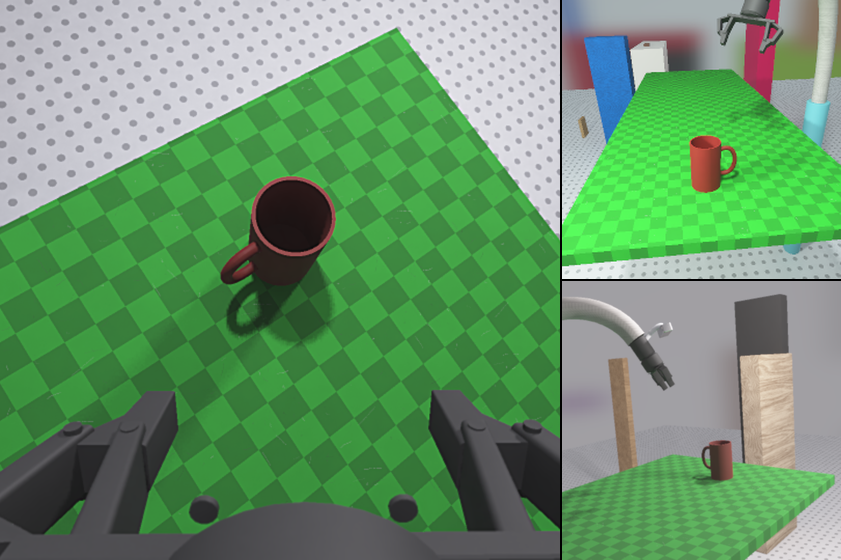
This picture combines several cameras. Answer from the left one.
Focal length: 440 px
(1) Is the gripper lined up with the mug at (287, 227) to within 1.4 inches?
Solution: Yes
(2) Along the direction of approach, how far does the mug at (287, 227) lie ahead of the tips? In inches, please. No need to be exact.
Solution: 13 inches
